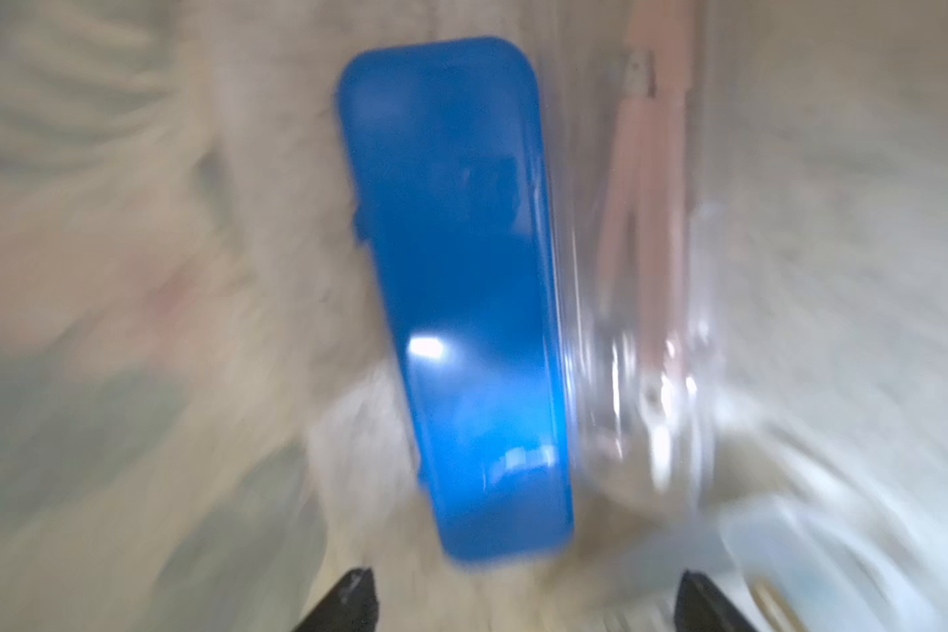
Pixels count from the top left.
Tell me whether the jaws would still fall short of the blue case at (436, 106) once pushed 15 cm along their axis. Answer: Nope.
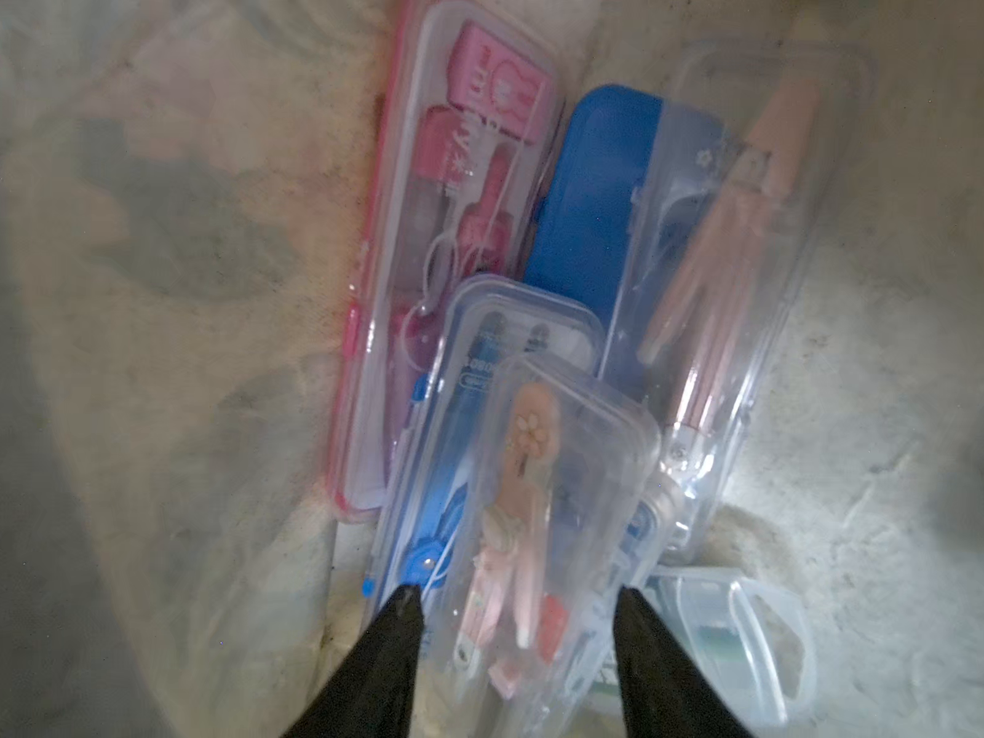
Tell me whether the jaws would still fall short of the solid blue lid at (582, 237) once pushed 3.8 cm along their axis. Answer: Yep.
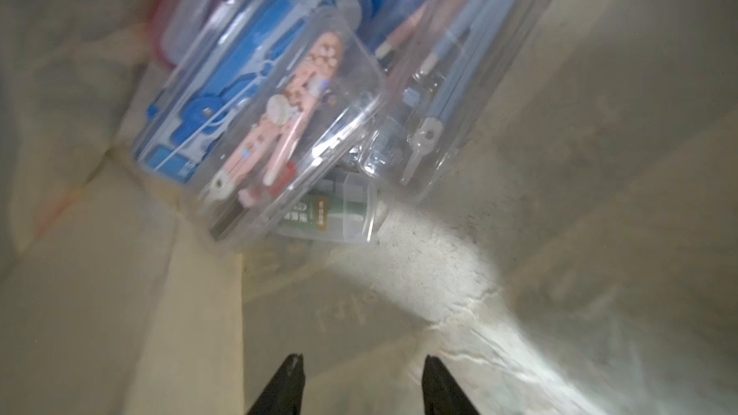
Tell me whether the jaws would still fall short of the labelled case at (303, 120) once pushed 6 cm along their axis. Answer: Yep.
